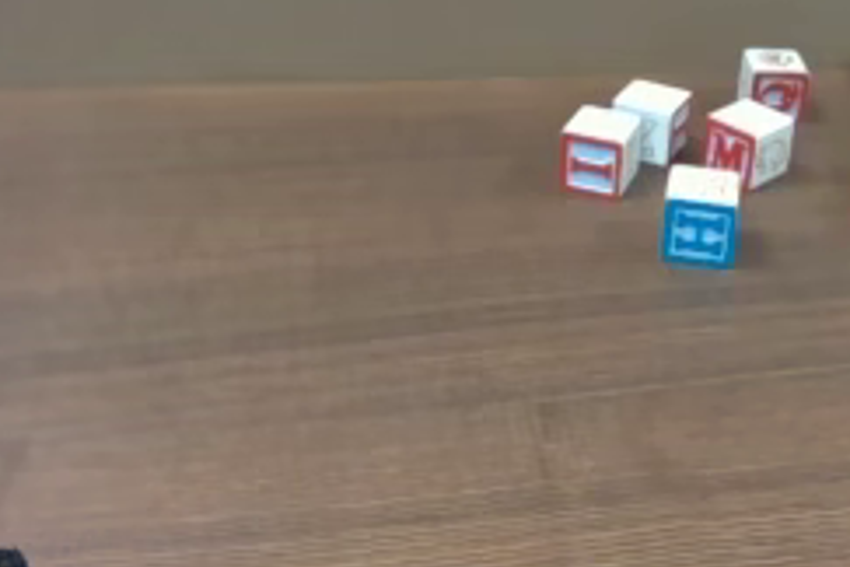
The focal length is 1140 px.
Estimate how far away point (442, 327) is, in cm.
42.5
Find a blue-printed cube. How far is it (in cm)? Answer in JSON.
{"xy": [701, 187], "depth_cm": 46.8}
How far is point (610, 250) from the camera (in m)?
0.477
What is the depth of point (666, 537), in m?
0.339
